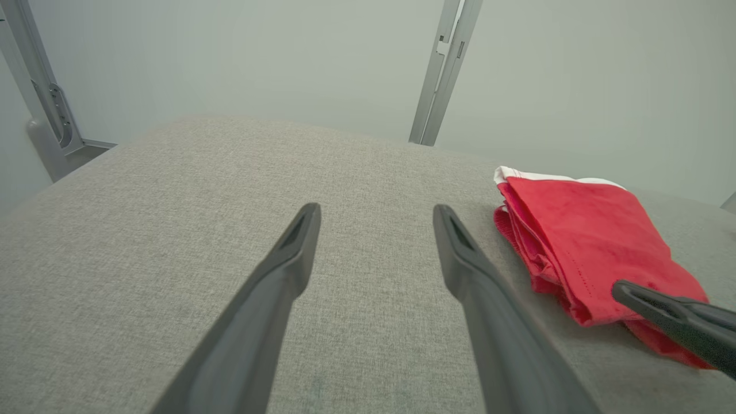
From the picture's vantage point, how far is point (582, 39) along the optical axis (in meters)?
0.59

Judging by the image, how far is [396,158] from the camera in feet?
1.26

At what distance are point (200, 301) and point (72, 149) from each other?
1.04 m

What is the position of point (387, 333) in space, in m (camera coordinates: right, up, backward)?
(0.012, -0.091, -0.184)

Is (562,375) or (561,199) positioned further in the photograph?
(561,199)

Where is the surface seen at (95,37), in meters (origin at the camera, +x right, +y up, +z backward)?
(-0.693, 0.407, -0.658)

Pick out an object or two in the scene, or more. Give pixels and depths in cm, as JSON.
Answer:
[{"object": "garment", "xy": [581, 230], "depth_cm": 22.1}]

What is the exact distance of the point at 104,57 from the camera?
0.69m

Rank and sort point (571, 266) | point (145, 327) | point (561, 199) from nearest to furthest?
point (145, 327)
point (571, 266)
point (561, 199)

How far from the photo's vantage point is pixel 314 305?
0.19 meters

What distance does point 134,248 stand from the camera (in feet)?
0.68

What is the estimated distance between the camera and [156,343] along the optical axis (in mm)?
160

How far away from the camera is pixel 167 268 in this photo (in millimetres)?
198

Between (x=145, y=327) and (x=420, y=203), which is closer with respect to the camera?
(x=145, y=327)

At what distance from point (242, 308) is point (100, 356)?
6.52 inches

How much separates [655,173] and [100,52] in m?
1.54

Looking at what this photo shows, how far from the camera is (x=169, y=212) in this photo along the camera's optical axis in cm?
24.1

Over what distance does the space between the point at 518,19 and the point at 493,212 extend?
520 millimetres
